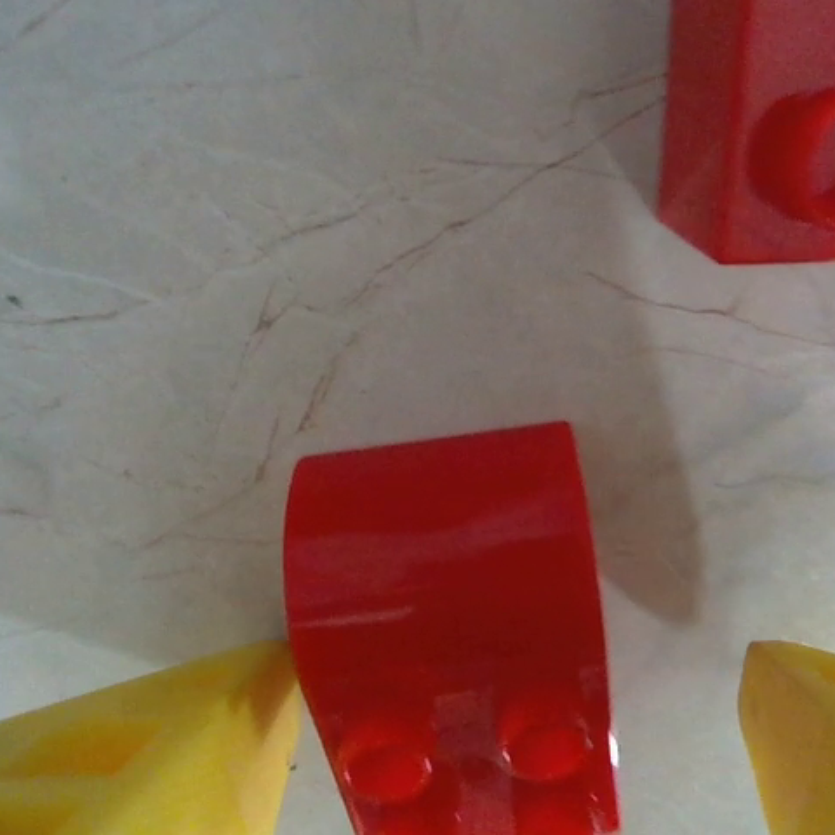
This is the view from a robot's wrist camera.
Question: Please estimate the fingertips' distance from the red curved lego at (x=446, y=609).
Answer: 3.2 centimetres

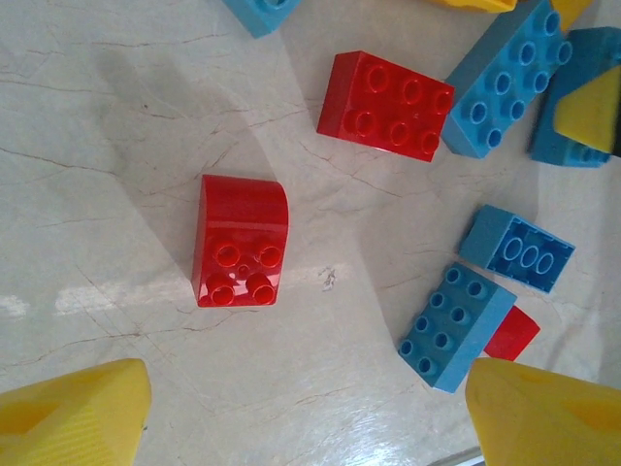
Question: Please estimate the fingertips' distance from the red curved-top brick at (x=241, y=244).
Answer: 6.2 centimetres

